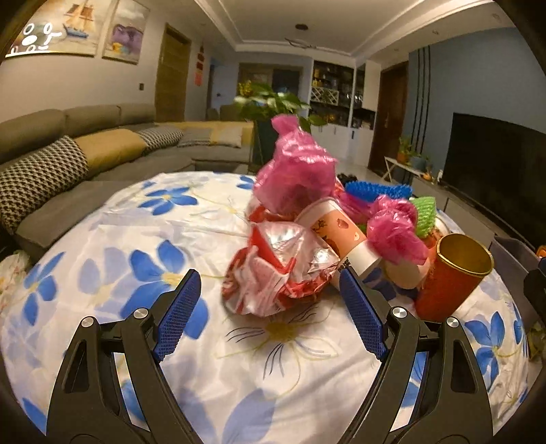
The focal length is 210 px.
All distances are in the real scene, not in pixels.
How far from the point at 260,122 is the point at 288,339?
22.67 inches

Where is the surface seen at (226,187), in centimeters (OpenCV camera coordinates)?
(-8.2, -5.5, 36.9)

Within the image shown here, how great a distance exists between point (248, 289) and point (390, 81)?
4.620 meters

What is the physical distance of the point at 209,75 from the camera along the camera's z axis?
374.7cm

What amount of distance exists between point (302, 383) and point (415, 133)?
3435mm

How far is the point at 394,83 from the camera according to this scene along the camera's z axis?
2.822 m

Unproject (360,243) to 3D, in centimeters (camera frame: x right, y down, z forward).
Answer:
(7.9, 2.3, 17.2)

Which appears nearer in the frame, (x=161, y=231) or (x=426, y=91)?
(x=161, y=231)

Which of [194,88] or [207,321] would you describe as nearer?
[207,321]

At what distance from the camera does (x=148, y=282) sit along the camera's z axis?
15.4 centimetres

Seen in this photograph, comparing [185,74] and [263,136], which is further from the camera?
[185,74]

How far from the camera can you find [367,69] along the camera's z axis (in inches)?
129.03

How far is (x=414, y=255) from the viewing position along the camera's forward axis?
0.504ft

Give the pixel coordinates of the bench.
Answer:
[62, 215]

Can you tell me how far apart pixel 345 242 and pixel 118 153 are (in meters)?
1.554

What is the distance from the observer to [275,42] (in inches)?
134.57

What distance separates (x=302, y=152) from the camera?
0.579 feet

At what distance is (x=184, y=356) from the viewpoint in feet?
0.369
